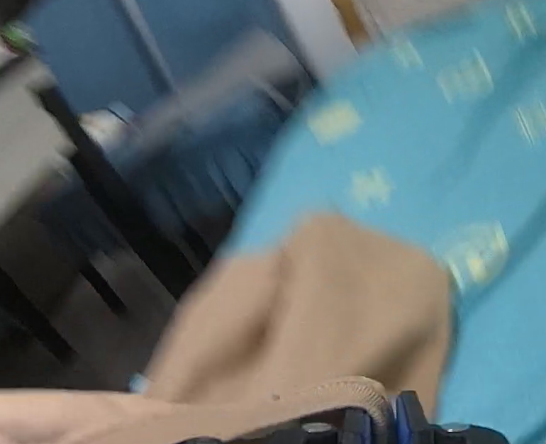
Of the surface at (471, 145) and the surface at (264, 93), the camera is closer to the surface at (471, 145).
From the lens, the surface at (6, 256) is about 1.573m away.
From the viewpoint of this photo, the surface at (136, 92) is 1.528m away.
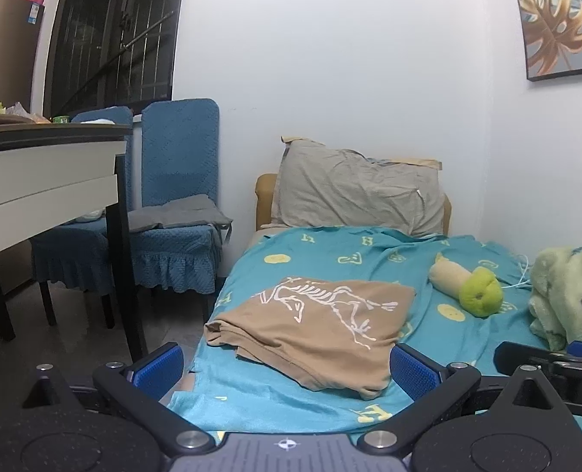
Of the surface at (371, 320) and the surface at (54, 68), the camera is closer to the surface at (371, 320).
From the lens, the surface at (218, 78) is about 1.307m away.
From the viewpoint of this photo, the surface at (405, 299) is 0.515m away.
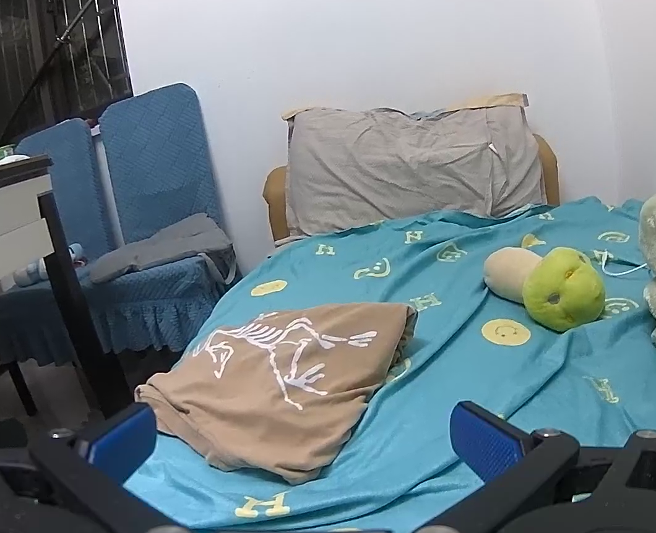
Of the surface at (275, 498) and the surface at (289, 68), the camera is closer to the surface at (275, 498).
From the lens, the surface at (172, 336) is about 1.165m away.
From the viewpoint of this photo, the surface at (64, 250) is 0.840m away.
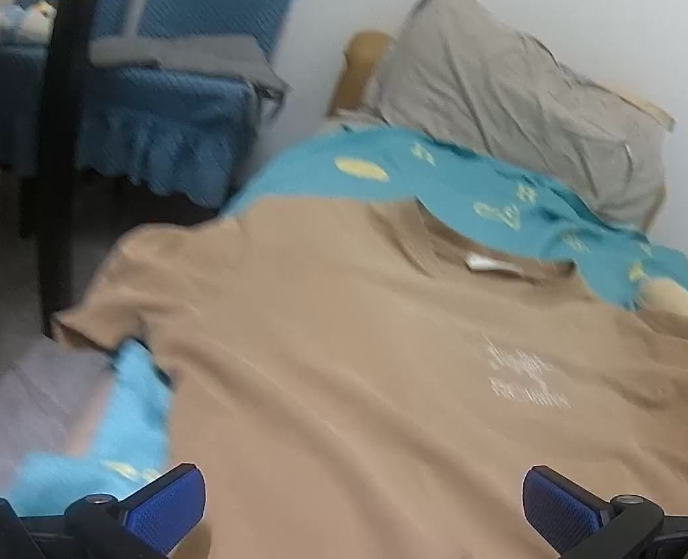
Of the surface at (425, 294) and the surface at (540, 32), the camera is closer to the surface at (425, 294).
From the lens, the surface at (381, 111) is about 0.965m away.
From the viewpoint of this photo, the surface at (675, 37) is 0.947m away.
